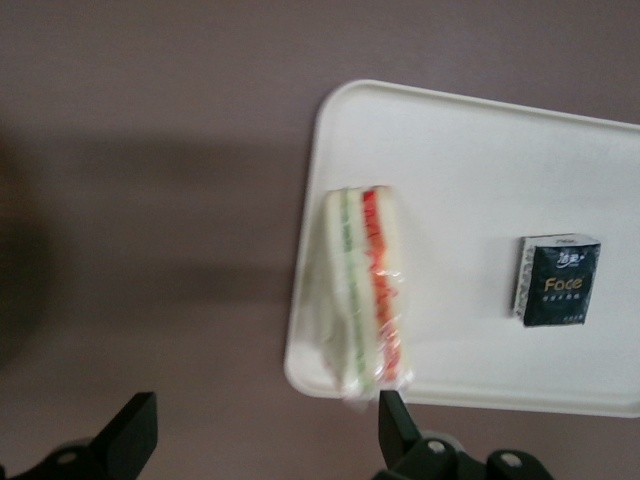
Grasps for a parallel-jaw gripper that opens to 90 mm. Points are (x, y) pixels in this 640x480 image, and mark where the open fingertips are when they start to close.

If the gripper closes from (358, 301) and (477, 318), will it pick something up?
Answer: No

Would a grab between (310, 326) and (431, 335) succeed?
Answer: Yes

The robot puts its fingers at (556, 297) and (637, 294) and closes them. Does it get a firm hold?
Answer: No

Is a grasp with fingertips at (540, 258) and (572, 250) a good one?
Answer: No

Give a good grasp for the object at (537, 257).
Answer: [[502, 281], [597, 280]]

